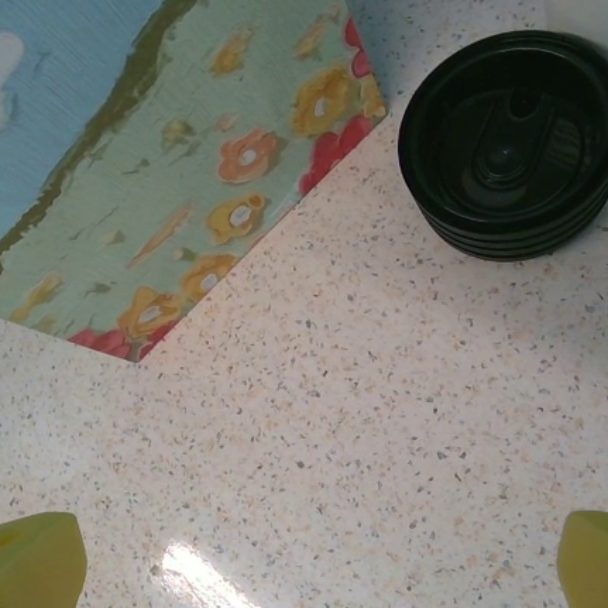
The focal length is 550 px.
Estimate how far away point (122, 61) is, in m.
0.193
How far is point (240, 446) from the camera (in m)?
0.296
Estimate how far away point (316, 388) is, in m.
0.288
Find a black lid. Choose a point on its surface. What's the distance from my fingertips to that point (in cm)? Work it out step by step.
Where the fingertips would meet: at (319, 539), depth ≈ 9.3 cm
Black lid: at (514, 130), depth ≈ 24.0 cm
Forward = object depth − fingertip depth = 24.0 − 9.3 = 14.7 cm
Right of the fingertips ≈ 8.7 cm
Down from the fingertips ≈ -12.4 cm
Straight-line distance = √(forward² + right² + down²) = √(14.7² + 8.7² + (-12.4)²) = 21.1 cm
